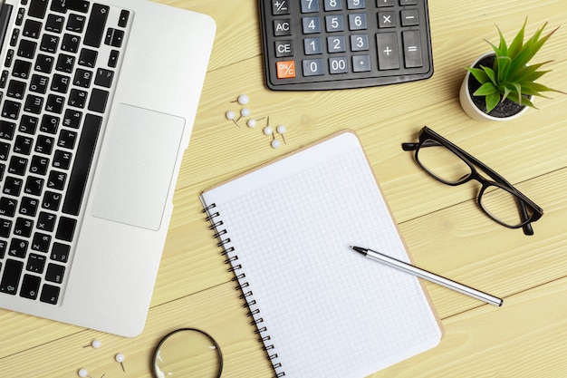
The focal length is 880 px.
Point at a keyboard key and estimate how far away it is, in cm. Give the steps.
Location: (81, 164)
Endpoints: (69, 213), (94, 115)
Size in the image = sqrt((94 - 69)**2 + (213 - 115)**2) = 101 px
Actual size ~ 8.9 cm
Depth = focal length * actual size / size in the image = 880 * 8.9 / 101 = 77.5 cm
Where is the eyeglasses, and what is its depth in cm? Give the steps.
Location: (466, 171)
Endpoints: (402, 144), (534, 220)
Size in the image = sqrt((534 - 402)**2 + (220 - 144)**2) = 152 px
Actual size ~ 14.3 cm
Depth = focal length * actual size / size in the image = 880 * 14.3 / 152 = 82.8 cm
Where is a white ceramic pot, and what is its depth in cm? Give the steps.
Location: (471, 104)
Endpoints: (465, 75), (497, 121)
Size in the image = sqrt((497 - 465)**2 + (121 - 75)**2) = 56 px
Actual size ~ 5.1 cm
Depth = focal length * actual size / size in the image = 880 * 5.1 / 56 = 80.1 cm
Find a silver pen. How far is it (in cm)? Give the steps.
Location: (428, 276)
Endpoints: (350, 246), (501, 304)
Size in the image = sqrt((501 - 350)**2 + (304 - 246)**2) = 162 px
Actual size ~ 14.8 cm
Depth = focal length * actual size / size in the image = 880 * 14.8 / 162 = 80.4 cm
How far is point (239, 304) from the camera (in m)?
0.811
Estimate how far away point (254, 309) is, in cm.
80.8
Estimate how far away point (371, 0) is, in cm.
79.6
